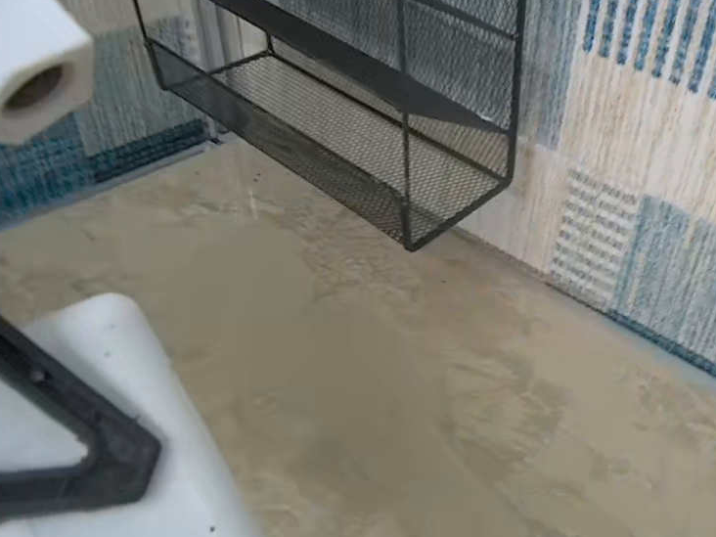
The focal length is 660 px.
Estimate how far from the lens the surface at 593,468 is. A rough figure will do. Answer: Looks like 17 in.
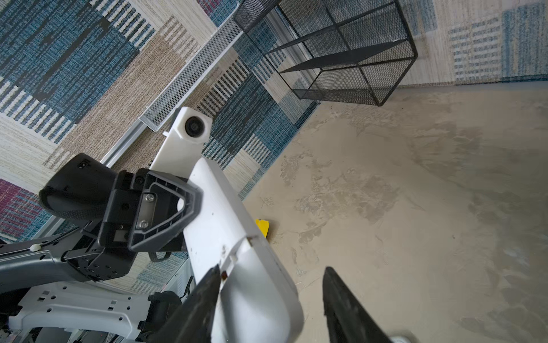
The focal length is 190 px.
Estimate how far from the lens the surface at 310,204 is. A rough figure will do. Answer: Looks like 19 in.
